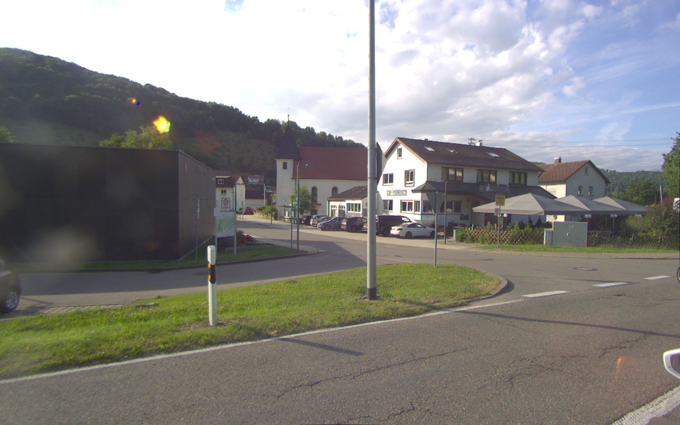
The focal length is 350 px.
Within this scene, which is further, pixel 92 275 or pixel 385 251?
pixel 385 251

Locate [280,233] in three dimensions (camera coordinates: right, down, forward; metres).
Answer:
(-5.80, 1.69, 32.40)

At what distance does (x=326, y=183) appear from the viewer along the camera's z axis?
67028 millimetres

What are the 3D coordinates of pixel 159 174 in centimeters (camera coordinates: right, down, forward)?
(-963, -204, 1836)

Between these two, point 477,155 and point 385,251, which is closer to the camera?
point 385,251

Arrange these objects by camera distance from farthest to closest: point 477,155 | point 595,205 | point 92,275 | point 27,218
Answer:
point 477,155
point 595,205
point 27,218
point 92,275

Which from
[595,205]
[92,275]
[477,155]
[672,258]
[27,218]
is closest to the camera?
[92,275]

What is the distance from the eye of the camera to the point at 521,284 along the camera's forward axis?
8.54 meters

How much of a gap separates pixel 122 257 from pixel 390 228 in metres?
20.9

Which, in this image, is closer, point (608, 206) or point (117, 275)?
point (117, 275)

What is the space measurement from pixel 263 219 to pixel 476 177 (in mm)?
30364

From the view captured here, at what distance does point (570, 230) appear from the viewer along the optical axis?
22237 millimetres

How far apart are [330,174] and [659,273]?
5807 centimetres

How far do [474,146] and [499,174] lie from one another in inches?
220

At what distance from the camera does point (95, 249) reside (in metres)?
17.9

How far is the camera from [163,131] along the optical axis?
182ft

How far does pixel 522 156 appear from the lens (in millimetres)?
43269

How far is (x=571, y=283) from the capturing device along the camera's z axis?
868 cm

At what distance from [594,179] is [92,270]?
57.9 metres

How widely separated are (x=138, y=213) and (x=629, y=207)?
124 feet

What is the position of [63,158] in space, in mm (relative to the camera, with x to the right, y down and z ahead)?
(-13833, -2687, 17302)

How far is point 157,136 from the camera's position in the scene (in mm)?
54638

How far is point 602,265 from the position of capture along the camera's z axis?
41.7 ft
